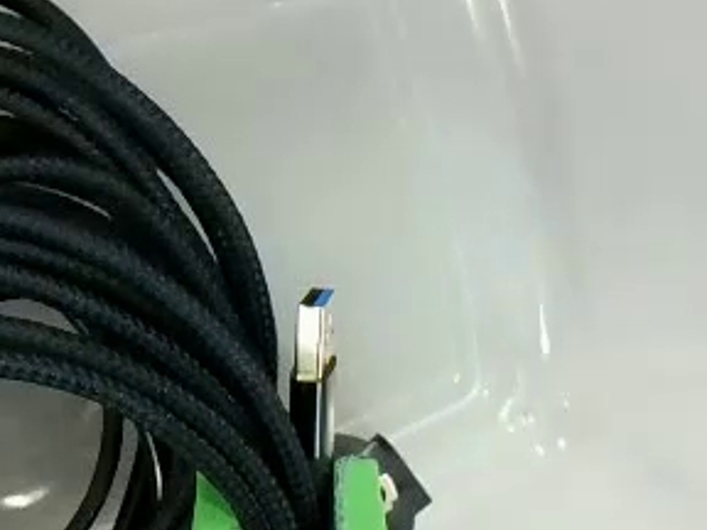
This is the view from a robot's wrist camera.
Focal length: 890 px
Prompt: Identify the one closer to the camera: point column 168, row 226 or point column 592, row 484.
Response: I'd say point column 168, row 226.

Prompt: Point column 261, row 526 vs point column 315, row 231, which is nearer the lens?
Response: Point column 261, row 526, by the look of it.

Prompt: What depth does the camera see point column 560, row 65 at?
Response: Approximately 0.211 metres.

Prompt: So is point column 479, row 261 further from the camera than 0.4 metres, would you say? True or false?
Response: False.

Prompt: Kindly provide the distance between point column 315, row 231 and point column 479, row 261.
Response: The distance is about 0.047 metres.

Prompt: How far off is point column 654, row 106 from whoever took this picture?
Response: It's about 0.187 metres away.

